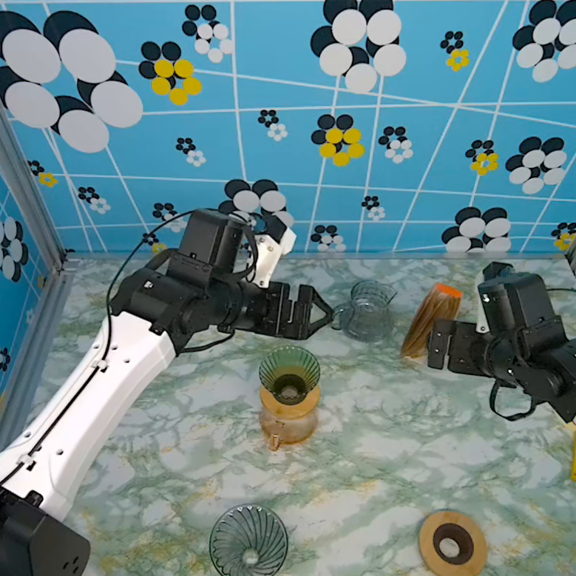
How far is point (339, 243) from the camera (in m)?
1.256
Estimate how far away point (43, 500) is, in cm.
42.0
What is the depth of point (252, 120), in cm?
101.9
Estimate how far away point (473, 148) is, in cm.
106.3
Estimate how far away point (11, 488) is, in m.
0.422
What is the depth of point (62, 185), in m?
1.128
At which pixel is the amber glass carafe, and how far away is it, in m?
(281, 422), 0.887 m
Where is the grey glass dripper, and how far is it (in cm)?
(248, 544), 82.2 cm
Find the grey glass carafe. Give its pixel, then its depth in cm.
(367, 316), 103.3 cm
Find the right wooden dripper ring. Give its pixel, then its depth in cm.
(452, 548), 83.5 cm
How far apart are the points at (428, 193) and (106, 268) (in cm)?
71.8
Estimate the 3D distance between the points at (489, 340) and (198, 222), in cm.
37.5
